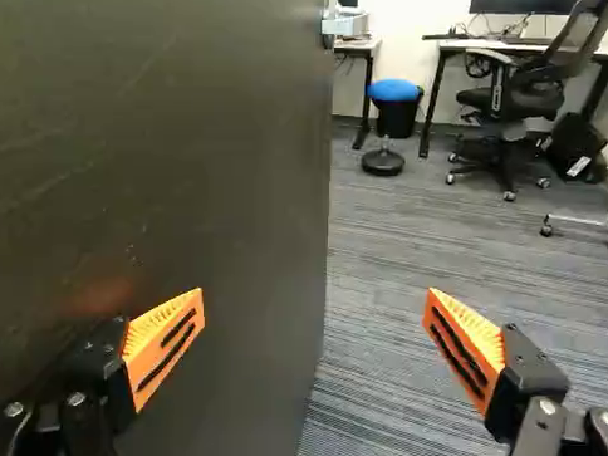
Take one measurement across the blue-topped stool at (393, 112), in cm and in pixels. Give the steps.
True size ≈ 59.7 cm
Opposite edges: (388, 175), (396, 79)
Size in pixels = √((396 − 388)² + (175 − 79)²) = 96 px
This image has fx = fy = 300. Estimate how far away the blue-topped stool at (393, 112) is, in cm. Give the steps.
Distance = focal length × true size ÷ size in pixels = 300 × 59.7 ÷ 96 = 186.6 cm
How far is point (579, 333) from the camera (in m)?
1.11
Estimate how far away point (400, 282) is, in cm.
133.8
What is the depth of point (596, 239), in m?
1.54
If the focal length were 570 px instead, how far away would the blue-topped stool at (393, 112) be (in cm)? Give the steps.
Distance = focal length × true size ÷ size in pixels = 570 × 59.7 ÷ 96 = 354.5 cm
